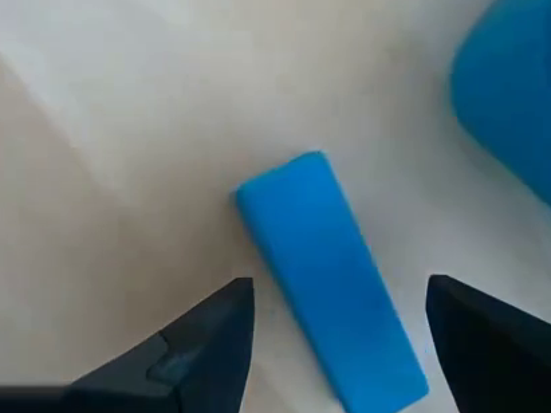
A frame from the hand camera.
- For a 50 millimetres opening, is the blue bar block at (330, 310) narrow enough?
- Yes
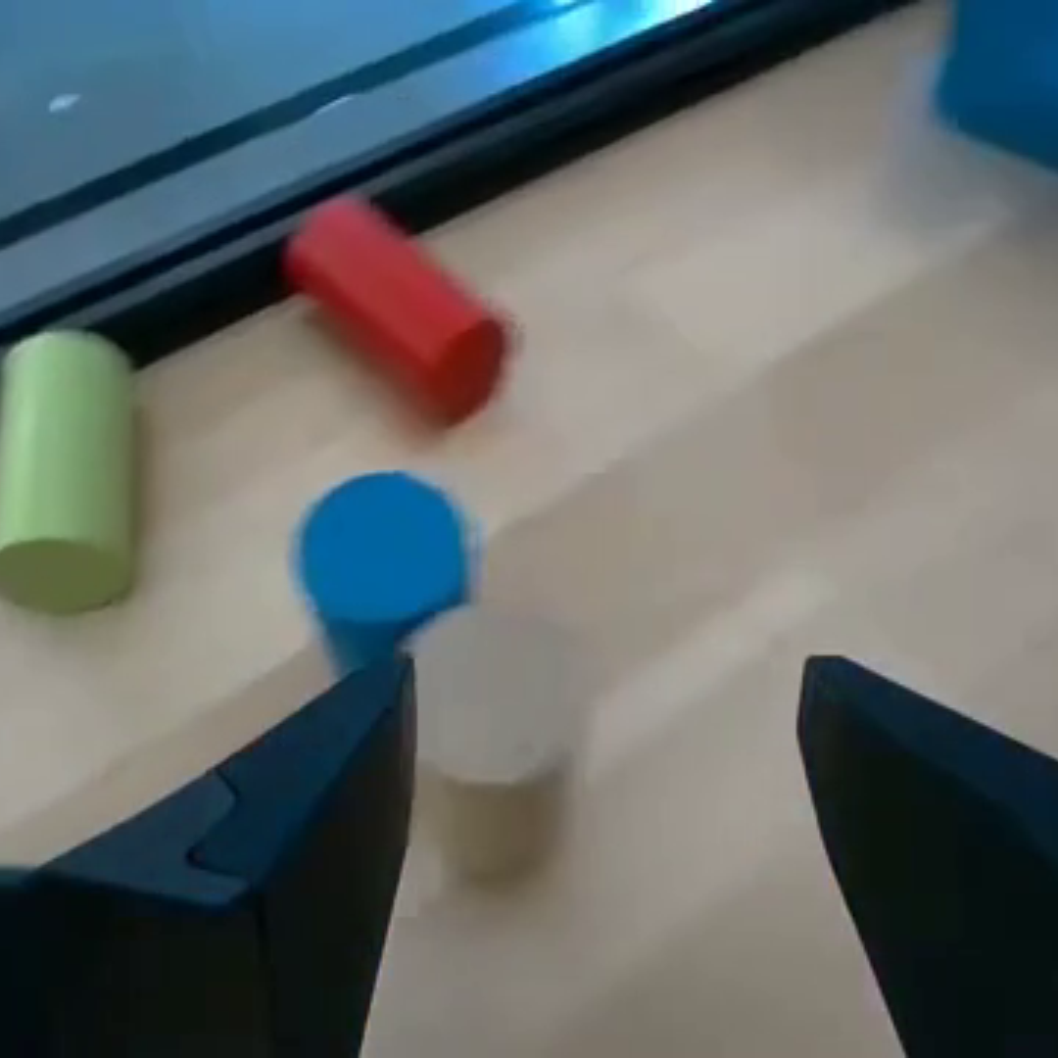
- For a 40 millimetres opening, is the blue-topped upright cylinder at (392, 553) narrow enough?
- Yes
